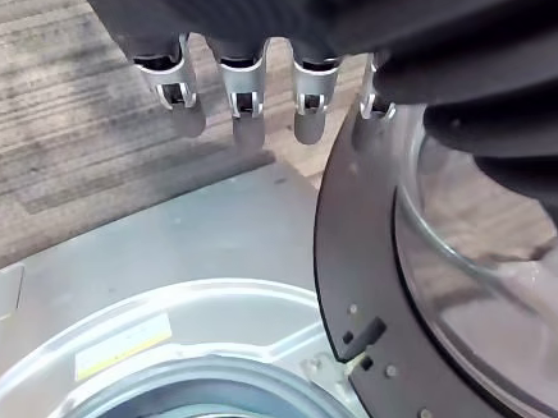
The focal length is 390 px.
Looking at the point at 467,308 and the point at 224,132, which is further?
the point at 224,132

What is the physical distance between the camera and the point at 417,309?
10.62 inches

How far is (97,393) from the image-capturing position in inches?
14.46

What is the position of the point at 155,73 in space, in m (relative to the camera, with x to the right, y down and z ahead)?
(-0.039, -0.044, 0.129)

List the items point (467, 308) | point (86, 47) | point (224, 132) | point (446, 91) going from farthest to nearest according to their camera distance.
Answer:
point (224, 132) > point (86, 47) > point (467, 308) > point (446, 91)

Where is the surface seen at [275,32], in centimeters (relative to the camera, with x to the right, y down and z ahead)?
(-0.1, -3.6, 7.8)

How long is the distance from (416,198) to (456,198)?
1.15 inches

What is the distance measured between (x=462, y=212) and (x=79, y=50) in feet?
1.494

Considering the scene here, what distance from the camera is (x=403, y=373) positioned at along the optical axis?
26.5 centimetres

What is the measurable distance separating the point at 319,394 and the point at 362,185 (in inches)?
6.86

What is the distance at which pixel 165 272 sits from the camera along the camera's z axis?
43.7 cm

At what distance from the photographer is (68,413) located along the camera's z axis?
1.181 ft

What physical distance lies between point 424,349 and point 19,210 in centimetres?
53.4

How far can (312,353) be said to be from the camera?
1.106 ft

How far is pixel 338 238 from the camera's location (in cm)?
33.9

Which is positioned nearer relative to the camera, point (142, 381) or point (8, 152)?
point (142, 381)

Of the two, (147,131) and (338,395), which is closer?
(338,395)

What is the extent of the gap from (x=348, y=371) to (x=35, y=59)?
46.8 cm

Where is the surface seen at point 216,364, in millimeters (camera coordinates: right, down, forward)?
(-53, 136, 358)

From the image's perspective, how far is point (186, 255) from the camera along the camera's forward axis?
1.465ft

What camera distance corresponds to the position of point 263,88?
145 mm

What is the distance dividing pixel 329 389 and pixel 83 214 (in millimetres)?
434

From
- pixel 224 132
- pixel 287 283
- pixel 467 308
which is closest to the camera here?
pixel 467 308
